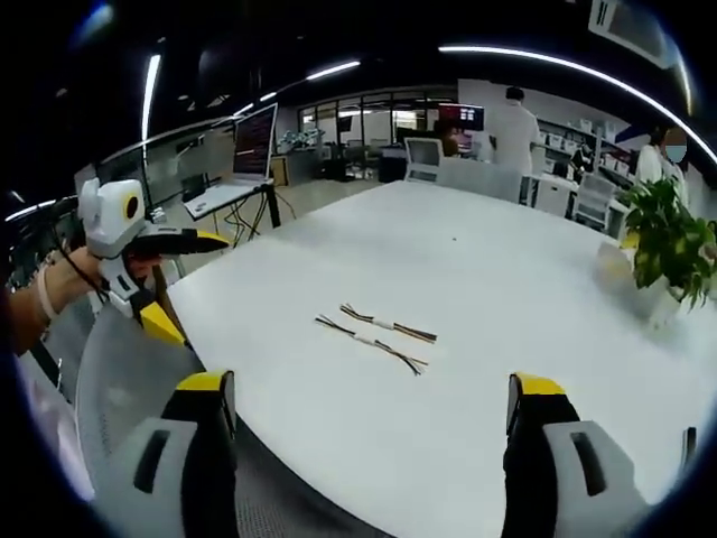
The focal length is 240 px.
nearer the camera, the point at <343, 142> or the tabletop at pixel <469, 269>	tabletop at pixel <469, 269>
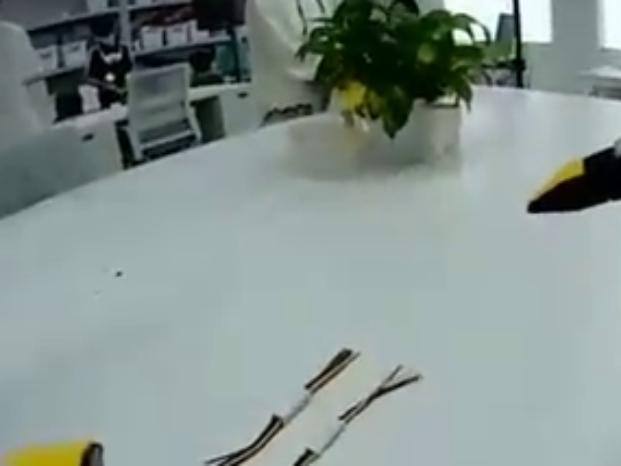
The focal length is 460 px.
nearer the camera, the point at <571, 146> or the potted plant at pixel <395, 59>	potted plant at pixel <395, 59>
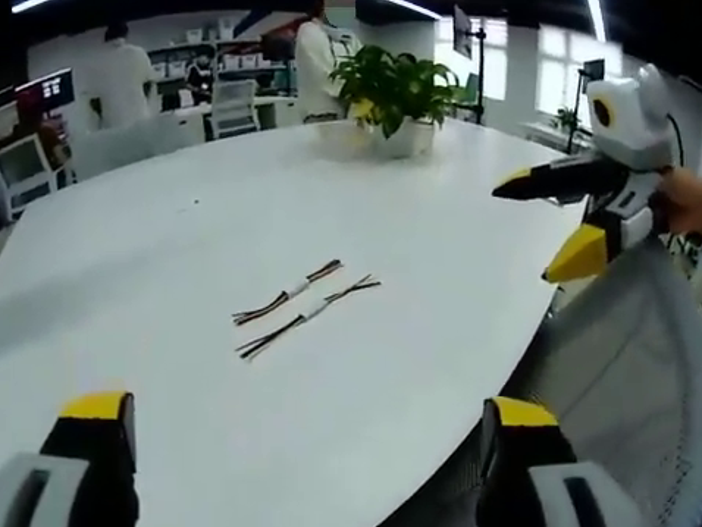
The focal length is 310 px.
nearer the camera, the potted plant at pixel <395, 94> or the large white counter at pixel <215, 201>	large white counter
